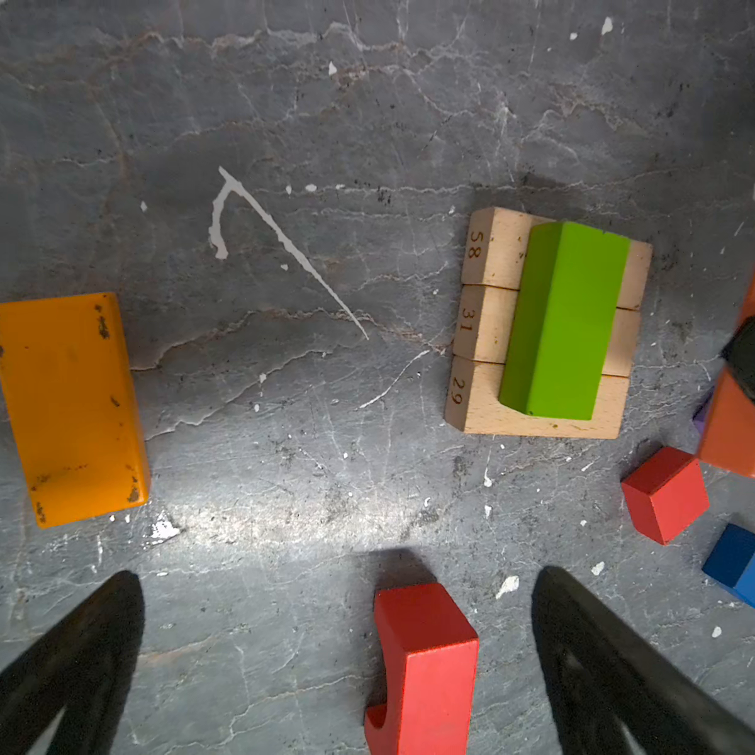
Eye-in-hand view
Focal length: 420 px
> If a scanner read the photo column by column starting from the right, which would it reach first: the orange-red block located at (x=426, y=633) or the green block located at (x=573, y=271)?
the green block
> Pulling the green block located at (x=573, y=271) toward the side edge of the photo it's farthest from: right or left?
left
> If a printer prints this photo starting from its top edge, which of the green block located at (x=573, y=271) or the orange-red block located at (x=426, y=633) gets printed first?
the green block
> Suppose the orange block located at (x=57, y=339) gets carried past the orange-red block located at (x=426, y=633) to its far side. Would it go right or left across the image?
right
